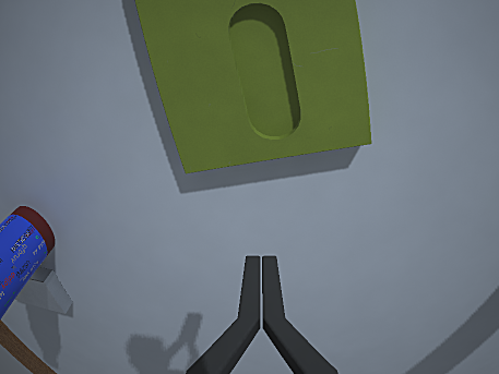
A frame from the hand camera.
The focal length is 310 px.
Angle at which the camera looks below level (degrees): 59
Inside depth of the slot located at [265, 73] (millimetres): 5
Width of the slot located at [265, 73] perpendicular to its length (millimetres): 29
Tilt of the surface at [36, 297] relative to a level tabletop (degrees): 0
